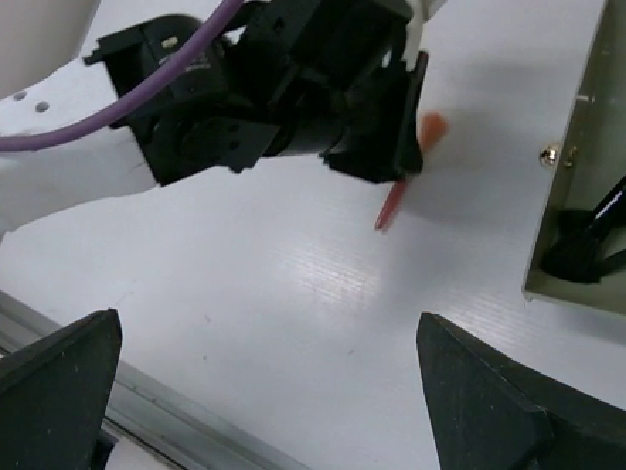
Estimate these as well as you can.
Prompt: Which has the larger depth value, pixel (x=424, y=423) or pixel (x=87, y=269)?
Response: My answer is pixel (x=87, y=269).

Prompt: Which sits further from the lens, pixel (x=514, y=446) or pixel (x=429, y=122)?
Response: Pixel (x=429, y=122), I'd say.

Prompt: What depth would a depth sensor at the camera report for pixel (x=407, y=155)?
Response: It's about 43.6 cm away.

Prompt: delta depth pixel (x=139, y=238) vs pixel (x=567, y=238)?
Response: Estimated 23.2 cm.

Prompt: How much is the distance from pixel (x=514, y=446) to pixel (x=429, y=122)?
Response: approx 46.0 cm

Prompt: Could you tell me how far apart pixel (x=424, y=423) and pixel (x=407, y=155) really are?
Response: 21.7 cm

